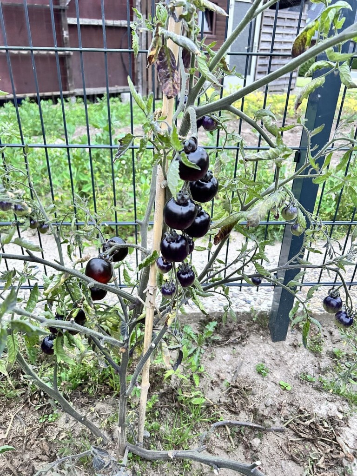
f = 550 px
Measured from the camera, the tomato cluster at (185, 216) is 30.1 inches away.
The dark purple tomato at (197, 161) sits 28.5 inches from the camera.
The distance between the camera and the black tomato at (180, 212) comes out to 30.0 inches.
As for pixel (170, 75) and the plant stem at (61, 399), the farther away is the plant stem at (61, 399).
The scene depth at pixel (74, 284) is 41.8 inches.
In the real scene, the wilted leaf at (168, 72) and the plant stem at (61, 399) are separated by 29.0 inches, point to point.
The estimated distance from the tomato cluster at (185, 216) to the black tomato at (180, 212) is 0.4 inches.
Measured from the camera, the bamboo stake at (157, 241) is 36.2 inches away.
